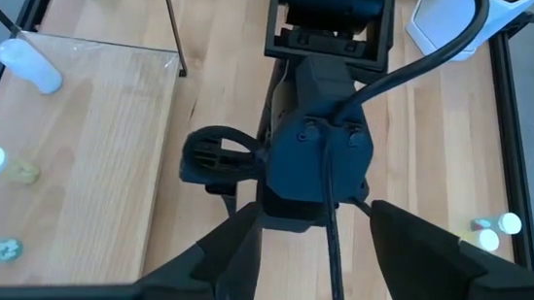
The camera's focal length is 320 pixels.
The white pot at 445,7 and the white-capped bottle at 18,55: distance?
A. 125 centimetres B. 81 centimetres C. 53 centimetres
C
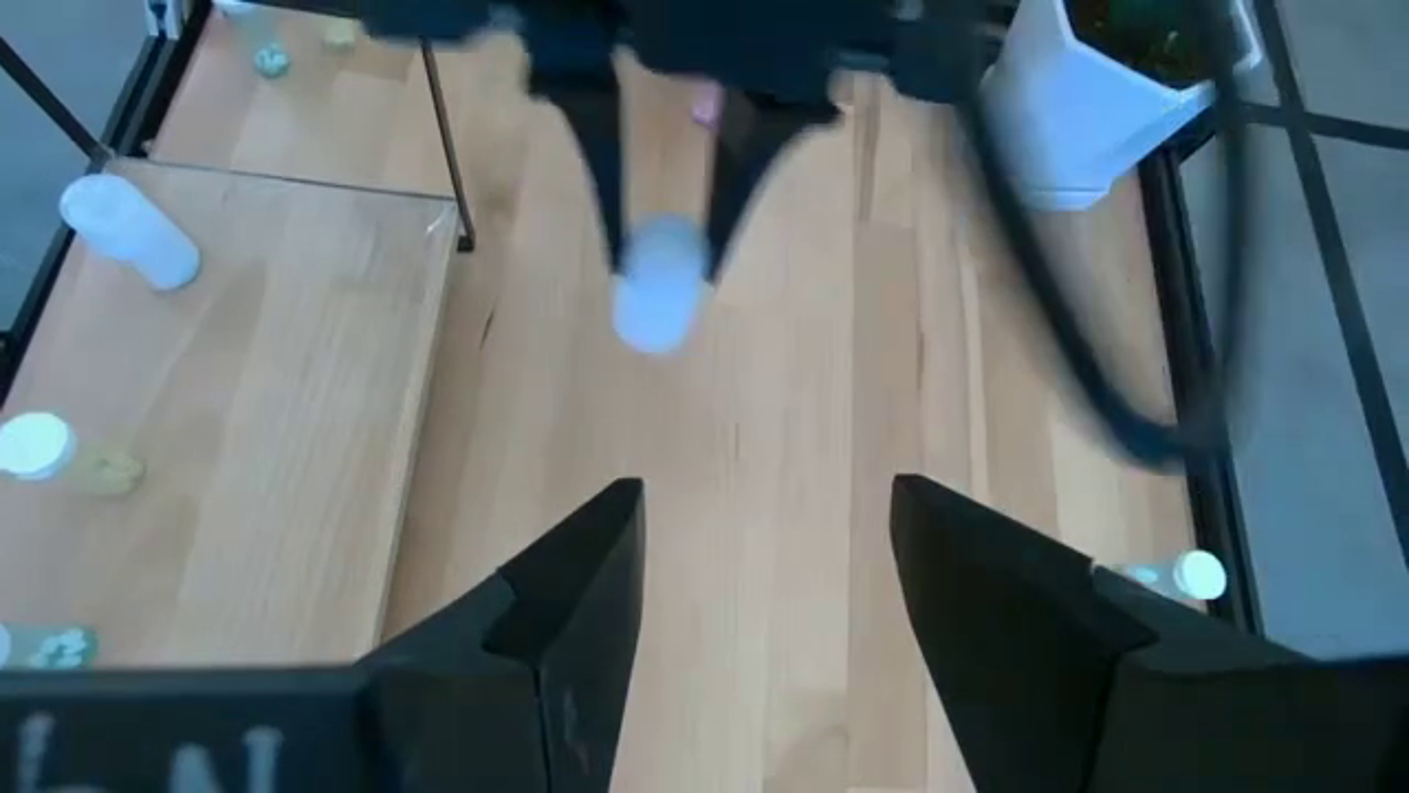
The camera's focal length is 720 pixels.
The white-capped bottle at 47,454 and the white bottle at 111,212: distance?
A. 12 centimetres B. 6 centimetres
A
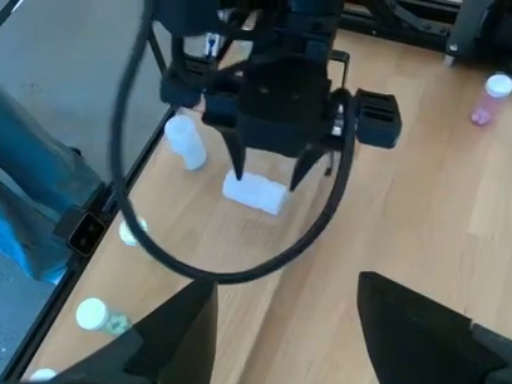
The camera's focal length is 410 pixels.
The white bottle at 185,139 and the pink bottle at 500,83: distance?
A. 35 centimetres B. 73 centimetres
A
